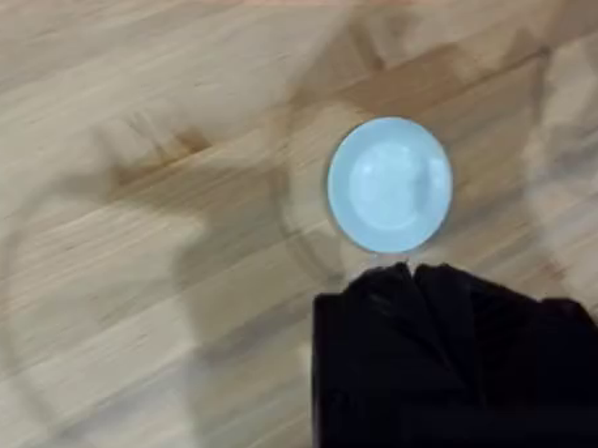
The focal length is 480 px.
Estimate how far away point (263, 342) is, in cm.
39.0
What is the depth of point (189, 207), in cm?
37.1
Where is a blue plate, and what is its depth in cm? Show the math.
Location: (391, 184)
Edge pixels: (389, 116), (389, 254)
Size in pixels = 254 - 116 = 138 px
Physical size: about 11.7 cm
Distance from the camera = focal length * physical size / size in pixels = 480 * 11.7 / 138 = 40.7 cm
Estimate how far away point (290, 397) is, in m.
0.398
